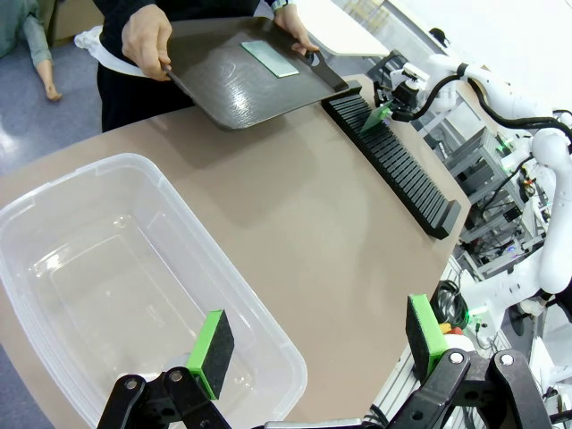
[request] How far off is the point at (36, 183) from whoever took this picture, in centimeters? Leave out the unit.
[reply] 34.9
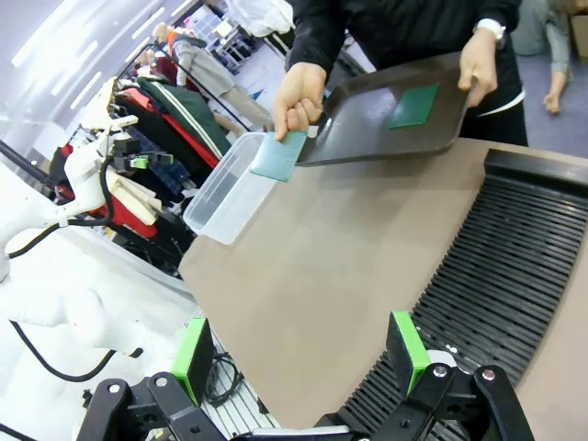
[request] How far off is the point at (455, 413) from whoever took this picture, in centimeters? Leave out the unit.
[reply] 8.5
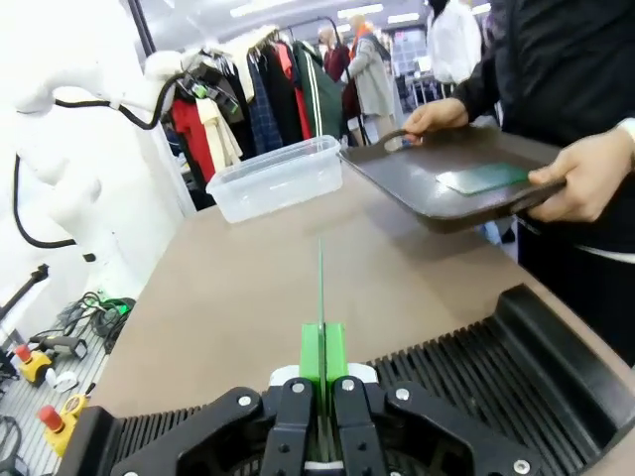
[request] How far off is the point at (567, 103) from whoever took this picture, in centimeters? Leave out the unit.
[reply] 38.0
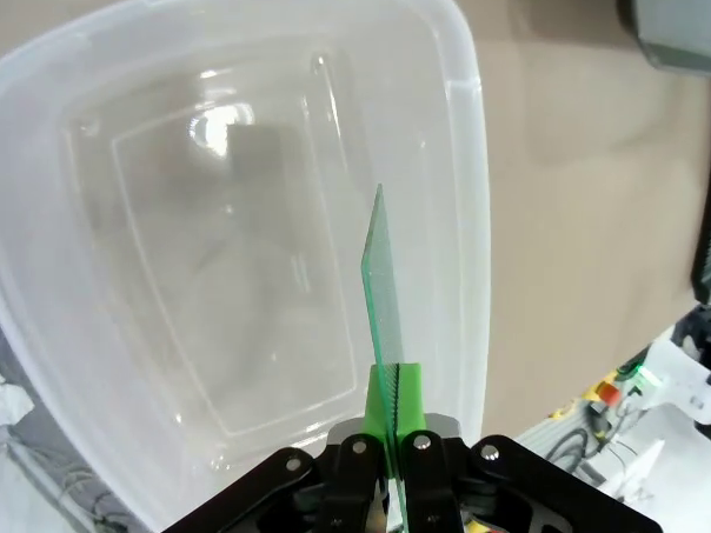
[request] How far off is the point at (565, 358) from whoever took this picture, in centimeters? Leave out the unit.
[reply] 46.0
